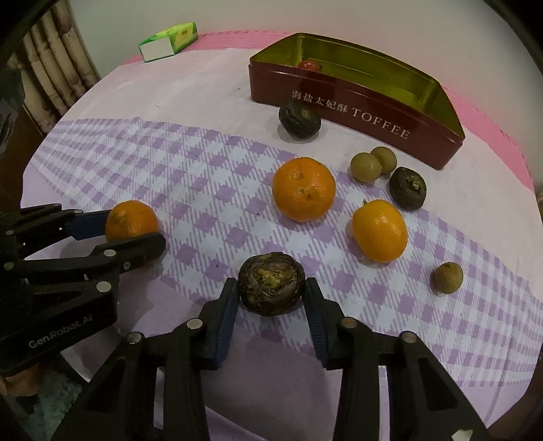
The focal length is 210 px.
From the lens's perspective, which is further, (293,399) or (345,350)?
(293,399)

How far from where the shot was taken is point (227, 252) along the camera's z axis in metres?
0.137

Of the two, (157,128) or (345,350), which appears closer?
(345,350)

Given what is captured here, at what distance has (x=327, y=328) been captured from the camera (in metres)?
0.076

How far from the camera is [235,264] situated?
13.4 cm

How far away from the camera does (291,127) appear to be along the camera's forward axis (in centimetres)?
15.9

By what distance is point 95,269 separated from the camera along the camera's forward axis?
0.070 m

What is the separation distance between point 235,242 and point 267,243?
0.022m

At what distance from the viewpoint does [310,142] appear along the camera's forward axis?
174 mm

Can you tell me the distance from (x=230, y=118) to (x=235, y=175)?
79 millimetres

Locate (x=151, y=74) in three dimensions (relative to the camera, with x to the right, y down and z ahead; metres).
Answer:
(-0.230, -0.304, 0.273)

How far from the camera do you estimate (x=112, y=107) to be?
235 millimetres

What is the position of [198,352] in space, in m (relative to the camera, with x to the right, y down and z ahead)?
(-0.027, 0.046, 0.065)

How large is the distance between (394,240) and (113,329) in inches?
8.11

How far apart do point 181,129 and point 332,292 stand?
20.7cm

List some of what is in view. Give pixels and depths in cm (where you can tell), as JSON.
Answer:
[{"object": "bamboo-patterned curtain", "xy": [51, 71]}, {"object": "dark wrinkled fruit", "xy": [270, 288], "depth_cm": 10.5}]

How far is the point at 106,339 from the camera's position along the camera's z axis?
109mm
